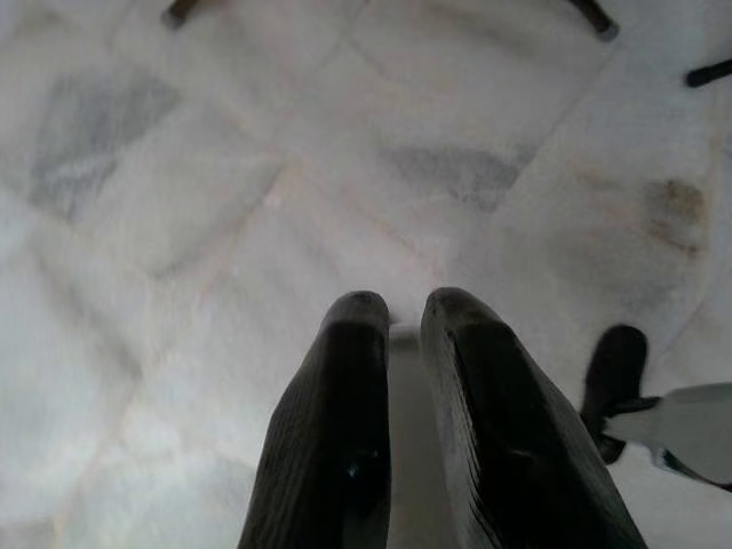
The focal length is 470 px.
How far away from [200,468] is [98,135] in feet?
1.617

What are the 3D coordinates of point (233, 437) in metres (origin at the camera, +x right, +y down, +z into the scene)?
(-0.189, 0.220, 0.642)

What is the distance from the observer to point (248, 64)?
0.661 meters

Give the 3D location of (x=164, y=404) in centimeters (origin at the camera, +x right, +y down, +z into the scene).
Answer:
(-28.7, 17.5, 64.3)

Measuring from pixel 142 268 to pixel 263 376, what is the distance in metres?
0.229

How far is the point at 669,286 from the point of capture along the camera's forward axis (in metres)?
0.653

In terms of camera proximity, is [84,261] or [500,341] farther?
[84,261]

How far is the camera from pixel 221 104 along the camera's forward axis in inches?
25.97

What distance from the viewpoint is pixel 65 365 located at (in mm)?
646

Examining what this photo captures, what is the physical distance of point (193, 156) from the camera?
657 mm

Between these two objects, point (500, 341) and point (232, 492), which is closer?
point (500, 341)

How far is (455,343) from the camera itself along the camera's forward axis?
0.071 meters

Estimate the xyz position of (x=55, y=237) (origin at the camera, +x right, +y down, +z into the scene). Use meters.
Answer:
(-0.446, -0.058, 0.653)

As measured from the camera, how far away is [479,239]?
65.0 centimetres

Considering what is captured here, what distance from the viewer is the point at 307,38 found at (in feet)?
2.171

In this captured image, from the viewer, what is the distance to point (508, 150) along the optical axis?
65.4 centimetres

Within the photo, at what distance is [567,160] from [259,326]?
0.493 meters

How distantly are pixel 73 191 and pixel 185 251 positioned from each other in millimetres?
184

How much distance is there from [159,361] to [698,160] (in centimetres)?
81.2

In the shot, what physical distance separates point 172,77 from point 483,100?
0.447 m
